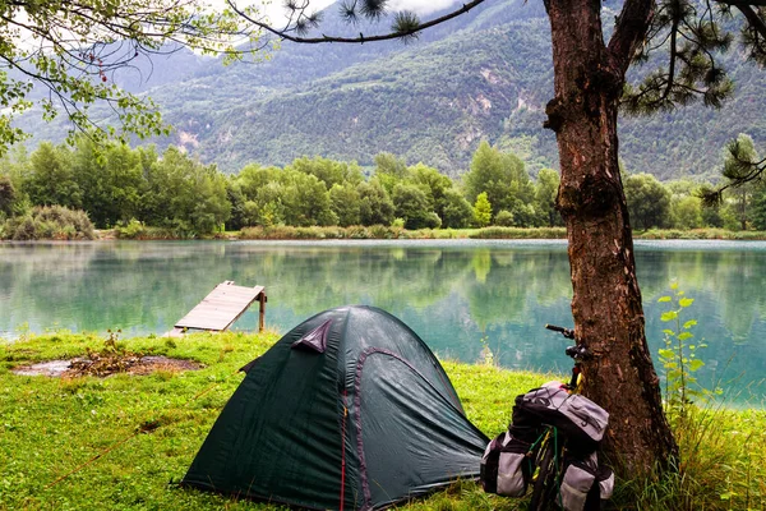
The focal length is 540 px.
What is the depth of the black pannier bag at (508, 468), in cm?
299.4
